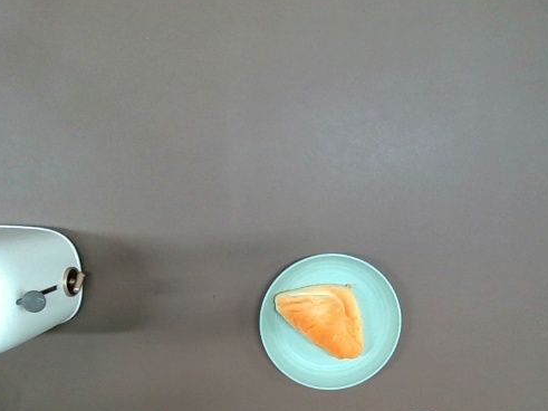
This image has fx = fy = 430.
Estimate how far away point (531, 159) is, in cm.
60.3
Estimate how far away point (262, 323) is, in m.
0.60
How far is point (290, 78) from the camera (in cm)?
57.3
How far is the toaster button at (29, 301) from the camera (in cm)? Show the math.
True span ≈ 3.0 cm
Edge pixels: (17, 301), (46, 301)
Apparent span = 46 - 17 = 29 px
Depth = focal length × true span / apparent span = 430 × 3.0 / 29 = 44.5 cm
